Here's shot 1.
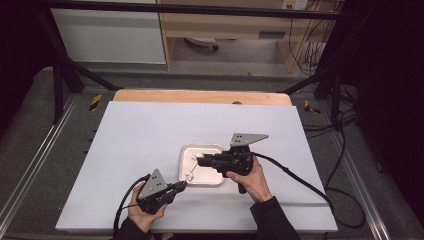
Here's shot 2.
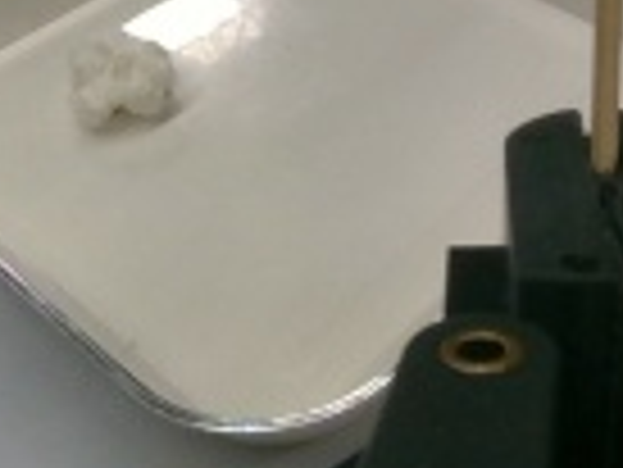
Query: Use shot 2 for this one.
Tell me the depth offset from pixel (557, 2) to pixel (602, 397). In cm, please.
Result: approx. -16.6cm
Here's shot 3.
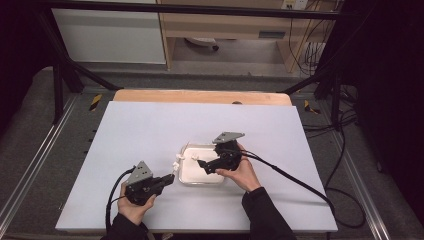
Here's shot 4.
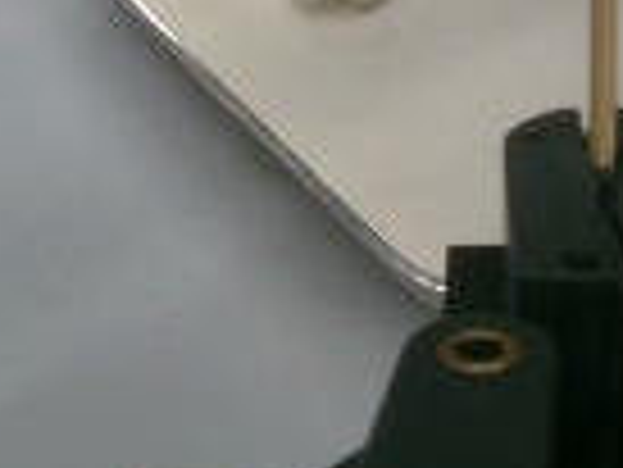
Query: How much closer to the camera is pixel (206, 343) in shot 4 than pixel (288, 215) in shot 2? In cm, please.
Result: 3.3cm
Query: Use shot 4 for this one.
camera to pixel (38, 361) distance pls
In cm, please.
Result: approx. 17.7cm
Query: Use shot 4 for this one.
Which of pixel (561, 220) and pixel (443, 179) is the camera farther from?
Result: pixel (443, 179)
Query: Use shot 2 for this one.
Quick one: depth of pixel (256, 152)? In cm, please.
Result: approx. 22.4cm
